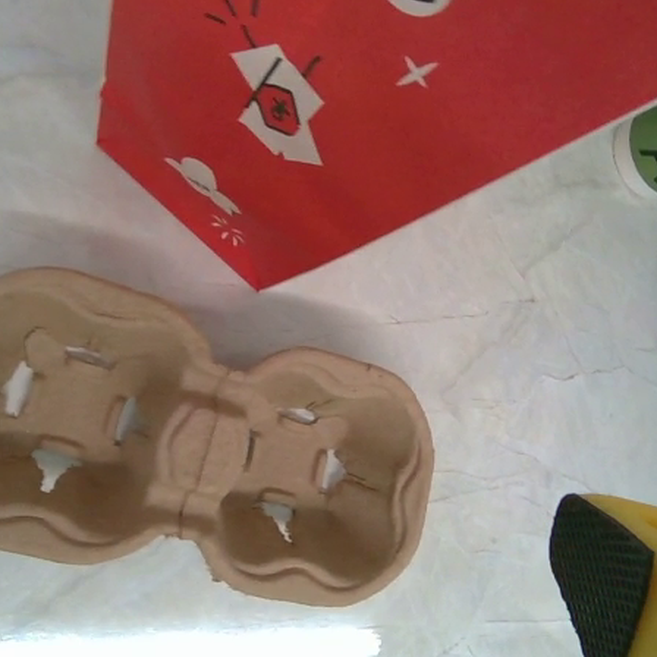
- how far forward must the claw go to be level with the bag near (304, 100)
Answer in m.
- around 0.091 m
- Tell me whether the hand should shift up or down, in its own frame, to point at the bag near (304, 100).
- up
